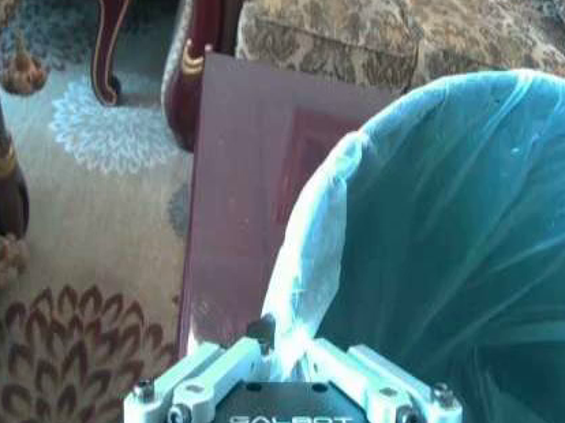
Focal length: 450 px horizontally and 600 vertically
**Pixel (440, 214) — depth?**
The camera is 0.228 m from pixel (440, 214).

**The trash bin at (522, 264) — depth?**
The camera is 0.247 m from the trash bin at (522, 264).

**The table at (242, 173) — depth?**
The camera is 0.689 m from the table at (242, 173).

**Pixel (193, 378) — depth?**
The camera is 0.126 m from pixel (193, 378).

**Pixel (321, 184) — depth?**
The camera is 0.177 m from pixel (321, 184).

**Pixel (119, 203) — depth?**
The camera is 1.263 m from pixel (119, 203).

